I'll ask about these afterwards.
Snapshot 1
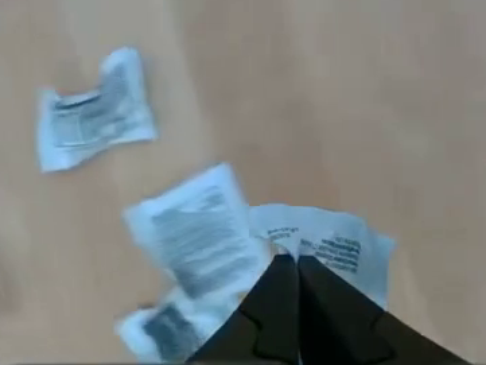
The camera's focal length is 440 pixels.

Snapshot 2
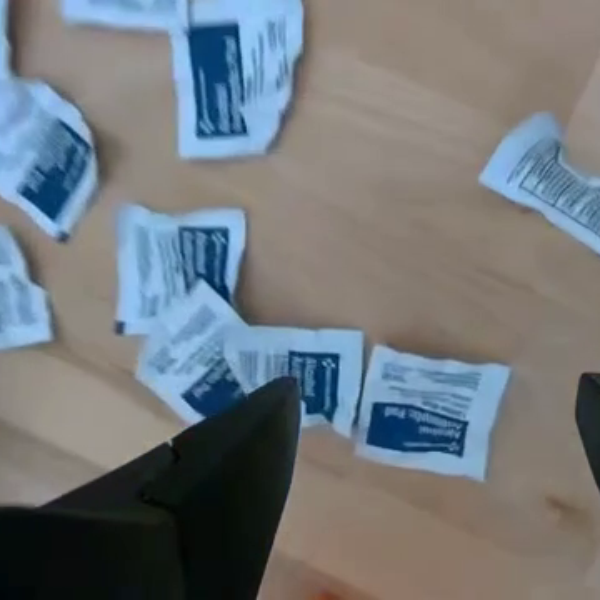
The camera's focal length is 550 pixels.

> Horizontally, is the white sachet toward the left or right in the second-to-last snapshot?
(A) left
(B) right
(A)
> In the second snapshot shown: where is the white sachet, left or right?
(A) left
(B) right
(B)
